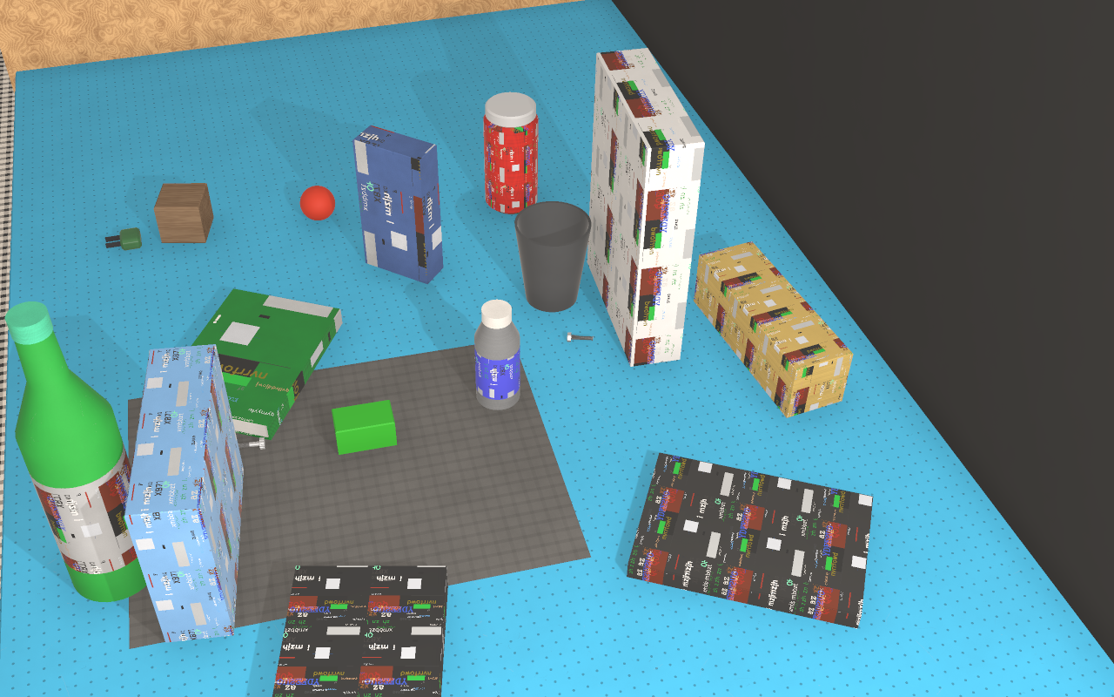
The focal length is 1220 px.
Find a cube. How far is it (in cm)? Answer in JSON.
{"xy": [184, 213], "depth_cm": 144.6}
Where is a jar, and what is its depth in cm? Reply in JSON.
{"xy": [511, 152], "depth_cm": 146.7}
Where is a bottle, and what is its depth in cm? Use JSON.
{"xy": [74, 462], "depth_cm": 96.8}
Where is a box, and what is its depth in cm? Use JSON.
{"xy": [399, 203], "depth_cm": 136.6}
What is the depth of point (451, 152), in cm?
163.8
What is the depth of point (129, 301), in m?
1.394
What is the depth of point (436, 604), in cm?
105.0
